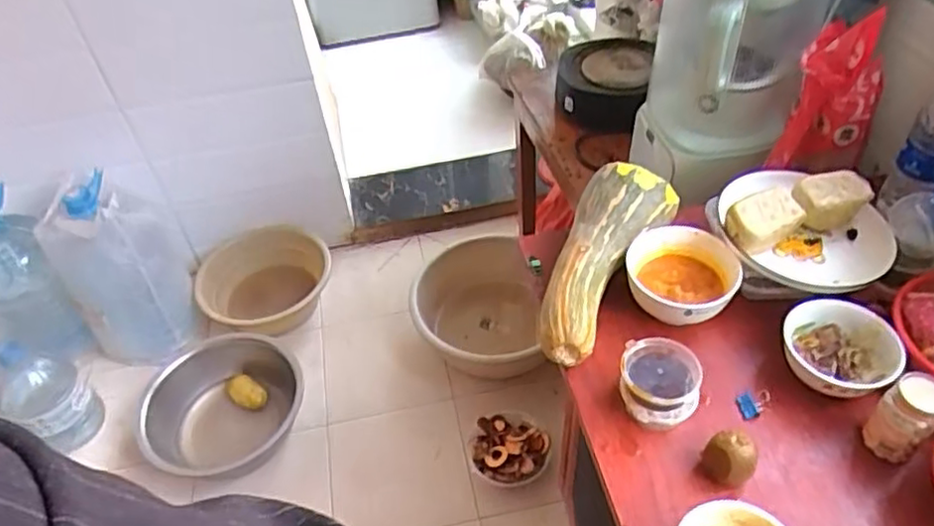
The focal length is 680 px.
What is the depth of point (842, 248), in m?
0.77
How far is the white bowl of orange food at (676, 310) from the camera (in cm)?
80.0
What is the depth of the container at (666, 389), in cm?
70.8
